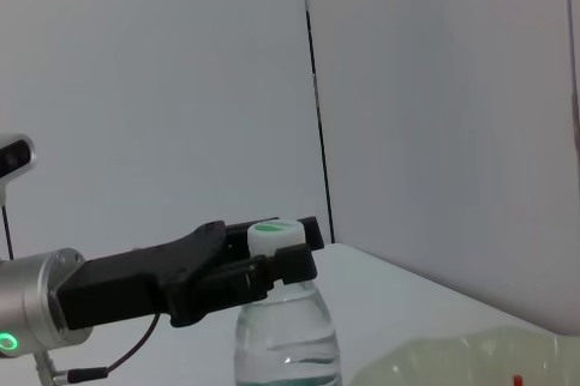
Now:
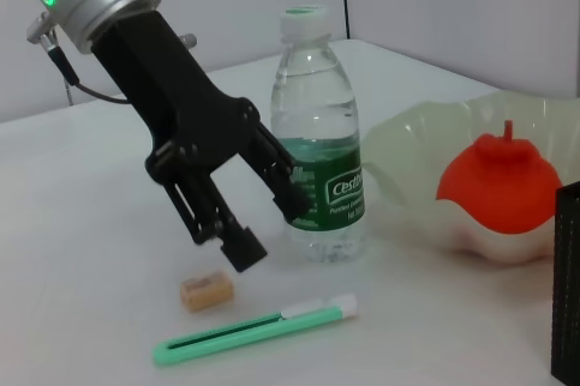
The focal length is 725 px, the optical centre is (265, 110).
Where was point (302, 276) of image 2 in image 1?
out of view
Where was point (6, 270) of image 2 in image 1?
out of view
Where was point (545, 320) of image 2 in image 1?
out of view
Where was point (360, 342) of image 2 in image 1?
out of view
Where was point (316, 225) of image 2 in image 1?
out of view
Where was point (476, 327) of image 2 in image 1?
out of view
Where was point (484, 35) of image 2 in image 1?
[480, 248]
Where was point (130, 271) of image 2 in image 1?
out of view
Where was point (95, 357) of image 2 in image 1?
out of view
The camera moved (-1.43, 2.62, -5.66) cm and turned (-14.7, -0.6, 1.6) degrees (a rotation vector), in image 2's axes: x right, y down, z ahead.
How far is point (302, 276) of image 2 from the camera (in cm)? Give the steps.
Same point in image 1: out of view, so can't triangulate
Estimated depth ≈ 50.3 cm
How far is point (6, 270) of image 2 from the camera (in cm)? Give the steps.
Same point in image 1: out of view, so can't triangulate
Estimated depth ≈ 55.8 cm
